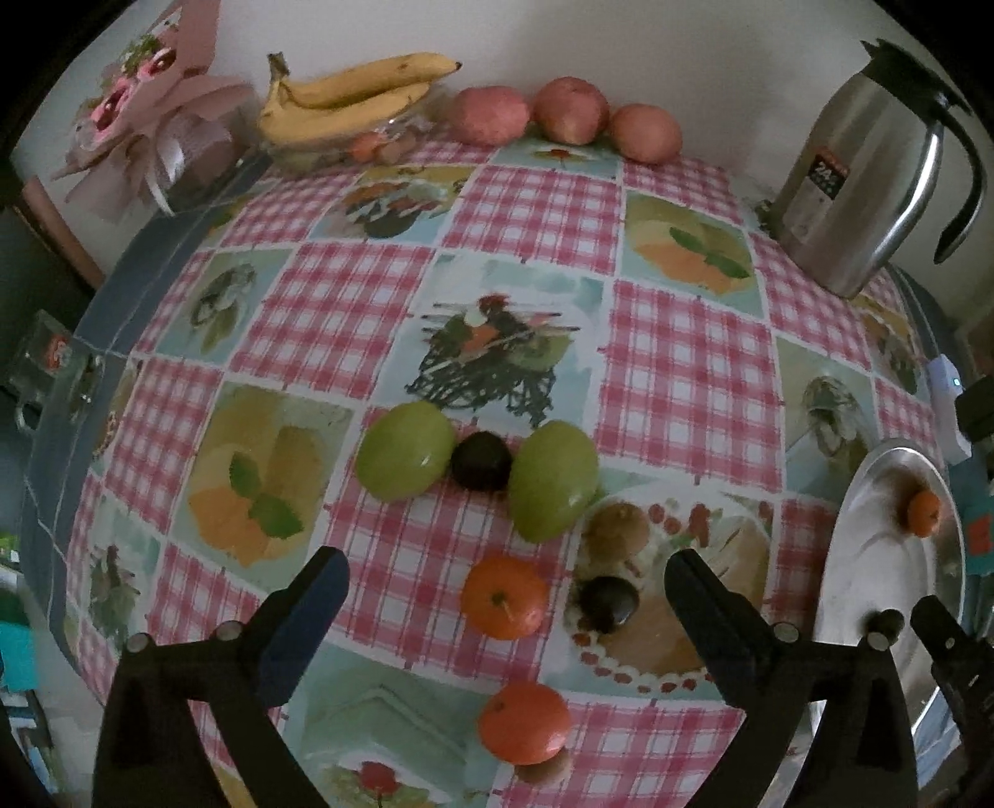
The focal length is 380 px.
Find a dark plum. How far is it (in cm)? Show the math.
Location: (482, 462)
Edge pixels: (474, 491), (488, 431)
Size in the image = √((488 − 474)² + (491 − 431)²) = 62 px
Physical size ≈ 2.9 cm
Depth = focal length × physical size ÷ size in the image = 380 × 2.9 ÷ 62 = 17.8 cm
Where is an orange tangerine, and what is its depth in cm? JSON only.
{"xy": [505, 597], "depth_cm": 14.5}
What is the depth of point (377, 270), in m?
0.242
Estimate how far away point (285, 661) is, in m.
0.064
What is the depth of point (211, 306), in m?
0.242
